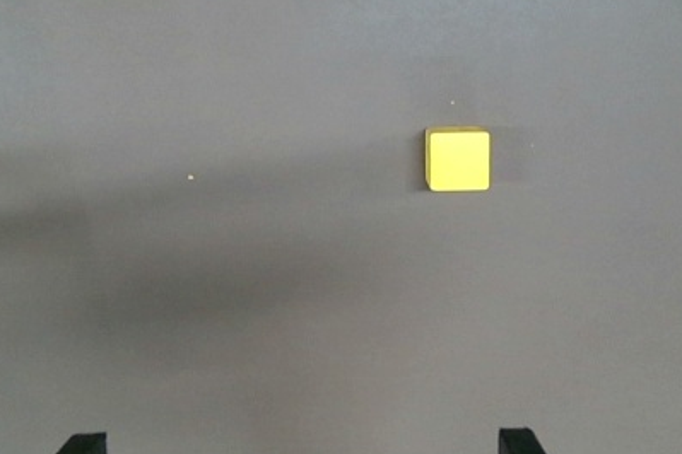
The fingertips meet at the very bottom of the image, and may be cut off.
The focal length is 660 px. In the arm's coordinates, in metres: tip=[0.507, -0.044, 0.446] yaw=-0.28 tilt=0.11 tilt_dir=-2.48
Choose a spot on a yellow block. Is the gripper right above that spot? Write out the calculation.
Yellow block: pixel (460, 159)
Where the gripper would land: (362, 168)
Error right in the picture ≈ 0.083 m
Error up in the picture ≈ 0.015 m
Picture right, in the arm's axes = (cos(yaw), sin(yaw)) = (cos(-0.28), sin(-0.28)) = (0.961, -0.276)
Picture up, in the arm's axes = (-sin(yaw), cos(yaw)) = (0.276, 0.961)
Move = error right · picture right + error up · picture up = 0.083 · (0.961, -0.276) + 0.015 · (0.276, 0.961) = (0.084, -0.008) m
New position = tip + move = (0.507, -0.044) + (0.084, -0.008) = (0.591, -0.052) m
Distance to move = √(0.084² + (-0.008)²) = 0.084 m
Lined up (within 0.02 m)? 0.084 ≥ 0.02, so no
